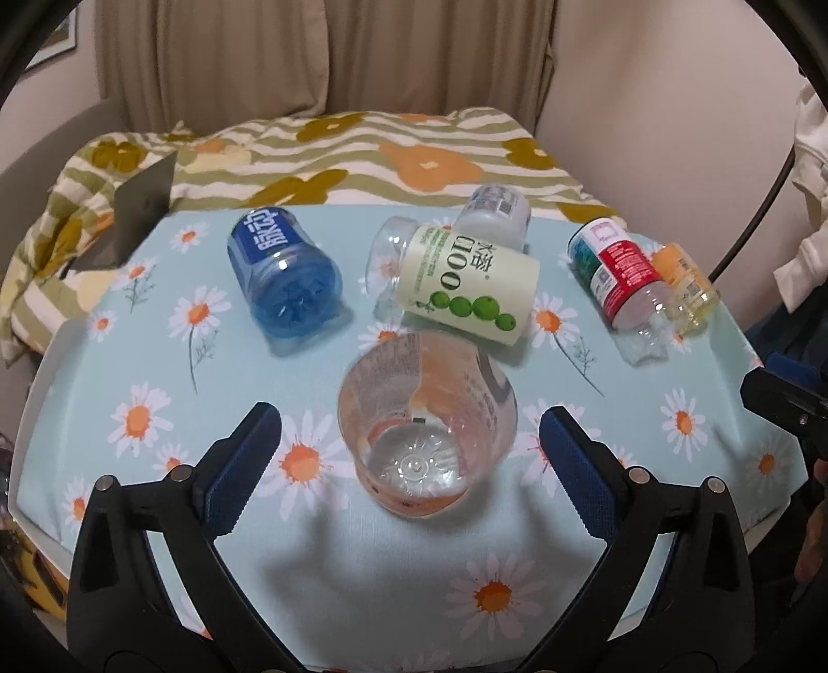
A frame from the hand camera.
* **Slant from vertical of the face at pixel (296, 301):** 4°
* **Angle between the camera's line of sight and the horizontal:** 53°
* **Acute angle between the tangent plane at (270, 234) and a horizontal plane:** 3°
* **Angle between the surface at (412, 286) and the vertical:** 20°
